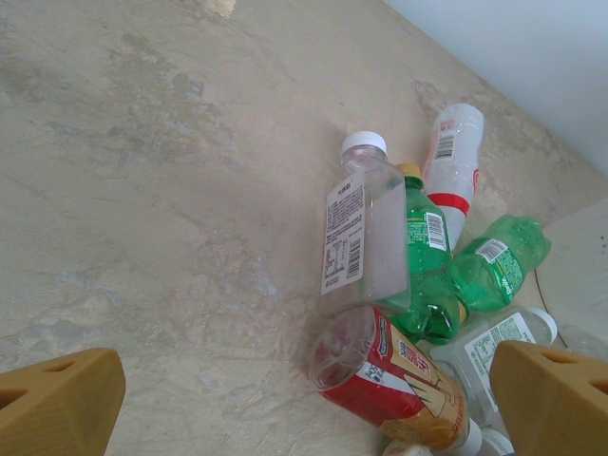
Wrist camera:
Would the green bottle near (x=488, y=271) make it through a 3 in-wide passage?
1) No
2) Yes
2) Yes

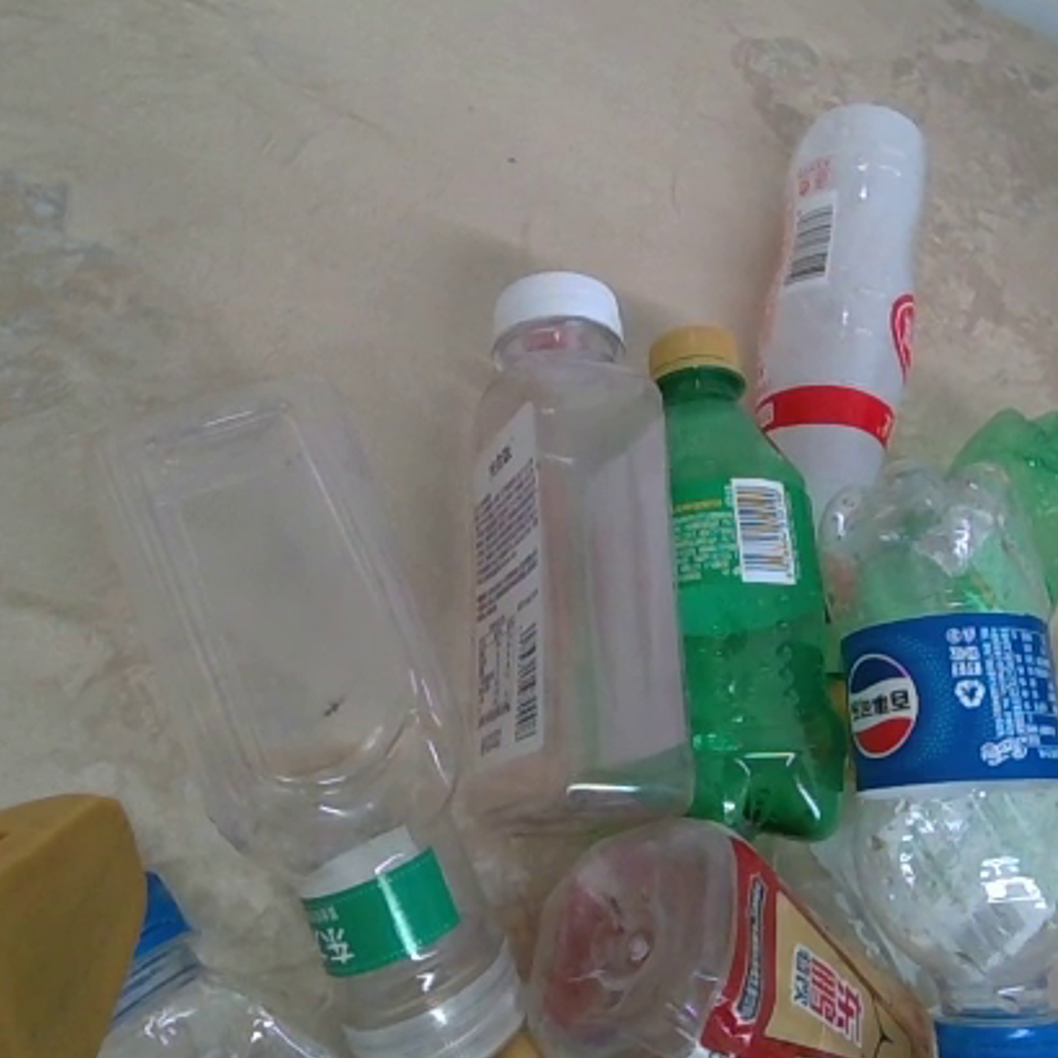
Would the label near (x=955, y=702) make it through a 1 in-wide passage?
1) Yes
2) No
2) No

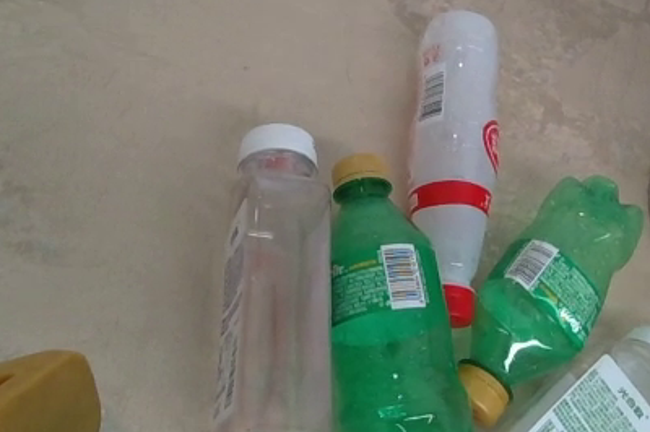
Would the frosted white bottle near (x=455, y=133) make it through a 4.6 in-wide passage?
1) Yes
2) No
1) Yes

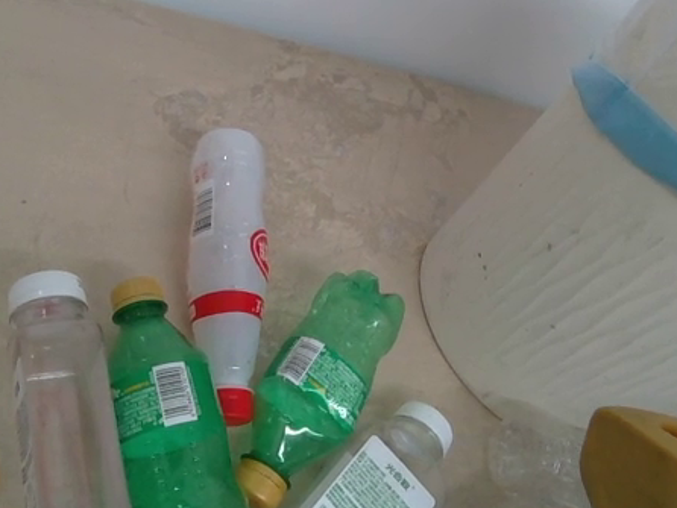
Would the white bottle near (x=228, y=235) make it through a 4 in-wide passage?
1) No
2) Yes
2) Yes

